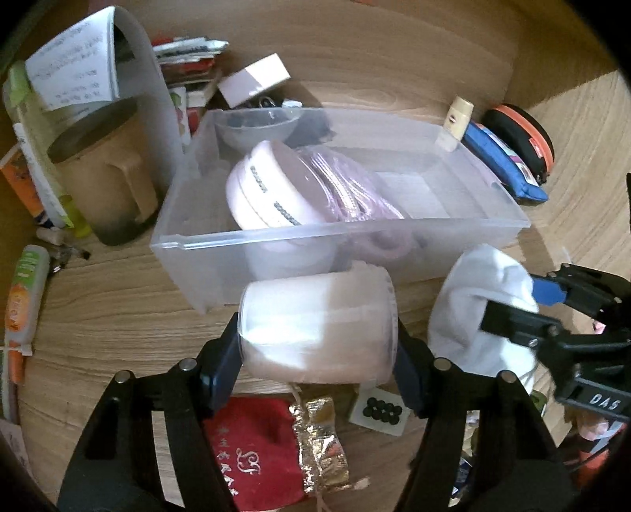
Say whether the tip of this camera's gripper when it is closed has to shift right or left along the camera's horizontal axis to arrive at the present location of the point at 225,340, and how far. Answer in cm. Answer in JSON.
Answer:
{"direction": "left", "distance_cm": 3.6}

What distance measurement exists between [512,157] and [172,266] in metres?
0.421

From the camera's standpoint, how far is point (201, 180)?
14.4 cm

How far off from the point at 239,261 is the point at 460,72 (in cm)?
43.9

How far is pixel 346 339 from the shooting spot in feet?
0.296

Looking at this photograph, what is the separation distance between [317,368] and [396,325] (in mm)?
37

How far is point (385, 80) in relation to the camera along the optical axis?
0.907ft

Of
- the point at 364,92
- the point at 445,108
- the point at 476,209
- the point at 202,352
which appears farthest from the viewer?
the point at 445,108

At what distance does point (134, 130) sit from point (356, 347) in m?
0.202

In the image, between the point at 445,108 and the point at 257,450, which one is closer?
the point at 257,450

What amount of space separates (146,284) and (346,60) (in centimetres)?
34.5

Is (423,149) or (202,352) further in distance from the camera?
(423,149)

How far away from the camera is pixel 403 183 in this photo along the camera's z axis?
0.858 ft

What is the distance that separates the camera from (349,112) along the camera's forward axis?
0.202m

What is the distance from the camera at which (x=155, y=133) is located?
0.563 ft

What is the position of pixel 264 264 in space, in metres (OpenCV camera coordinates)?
(-0.026, 0.005, 0.120)

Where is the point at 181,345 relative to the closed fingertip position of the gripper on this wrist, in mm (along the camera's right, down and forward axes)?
(-88, 25, 3)

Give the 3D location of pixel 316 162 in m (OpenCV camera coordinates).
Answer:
(0.001, -0.068, 0.170)

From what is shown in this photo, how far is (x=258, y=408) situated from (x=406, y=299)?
0.127 m

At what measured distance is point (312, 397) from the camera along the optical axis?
0.407ft

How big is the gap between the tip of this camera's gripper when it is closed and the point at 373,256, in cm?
4.7

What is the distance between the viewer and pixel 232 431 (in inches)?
3.81

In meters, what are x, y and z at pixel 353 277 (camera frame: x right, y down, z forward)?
(0.016, 0.010, 0.104)

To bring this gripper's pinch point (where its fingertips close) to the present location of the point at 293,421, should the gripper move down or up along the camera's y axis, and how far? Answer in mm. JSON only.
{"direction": "down", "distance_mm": 53}

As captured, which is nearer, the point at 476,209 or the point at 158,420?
the point at 158,420

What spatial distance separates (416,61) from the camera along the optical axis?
0.251 m

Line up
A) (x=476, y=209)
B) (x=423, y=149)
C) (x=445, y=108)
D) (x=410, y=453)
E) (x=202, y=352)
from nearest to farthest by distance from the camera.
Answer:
(x=202, y=352) < (x=410, y=453) < (x=476, y=209) < (x=423, y=149) < (x=445, y=108)
